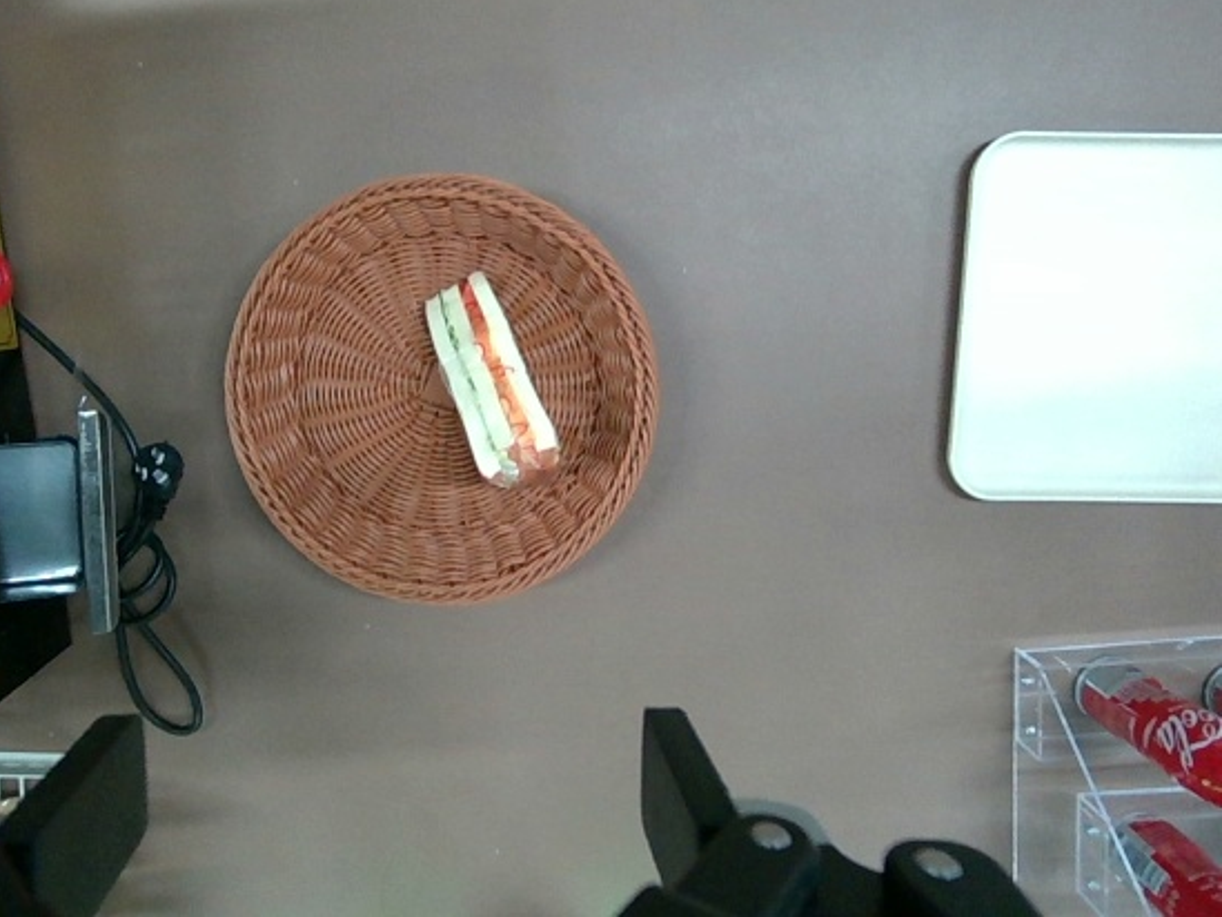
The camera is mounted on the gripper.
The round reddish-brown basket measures 11.4 in across.
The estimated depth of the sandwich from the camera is 21.1 in.
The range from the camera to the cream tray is 24.4 in.
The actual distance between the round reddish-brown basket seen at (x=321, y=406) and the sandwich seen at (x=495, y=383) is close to 6.1 in.
